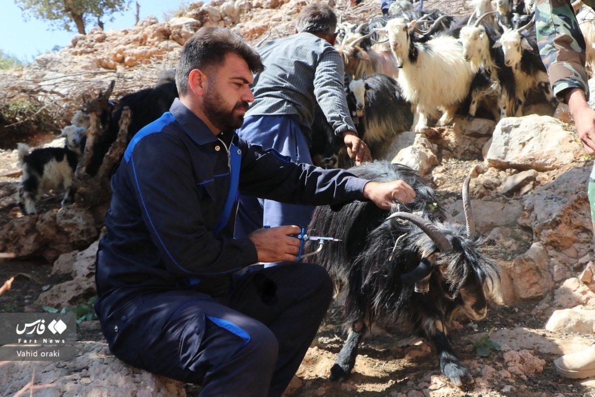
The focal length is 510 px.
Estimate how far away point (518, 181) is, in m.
4.82
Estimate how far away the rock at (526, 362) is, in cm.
304.5
